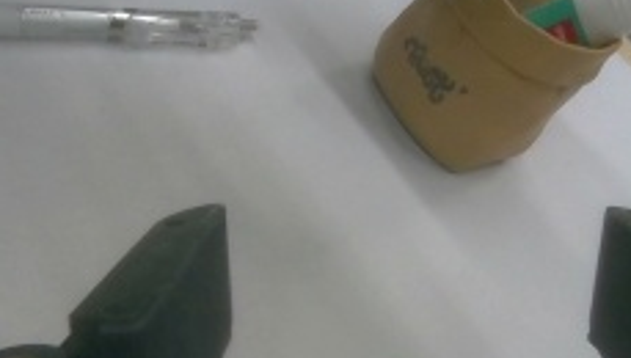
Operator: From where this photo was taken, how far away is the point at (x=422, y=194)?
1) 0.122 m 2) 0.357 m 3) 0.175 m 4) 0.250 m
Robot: 4
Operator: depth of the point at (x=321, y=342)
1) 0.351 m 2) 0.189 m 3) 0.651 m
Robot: 2
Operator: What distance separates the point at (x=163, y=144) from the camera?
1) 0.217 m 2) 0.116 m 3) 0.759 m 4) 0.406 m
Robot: 1
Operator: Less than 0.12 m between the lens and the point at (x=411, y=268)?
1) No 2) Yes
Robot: 1
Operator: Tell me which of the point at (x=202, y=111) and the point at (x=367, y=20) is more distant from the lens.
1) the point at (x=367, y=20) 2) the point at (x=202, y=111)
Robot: 1
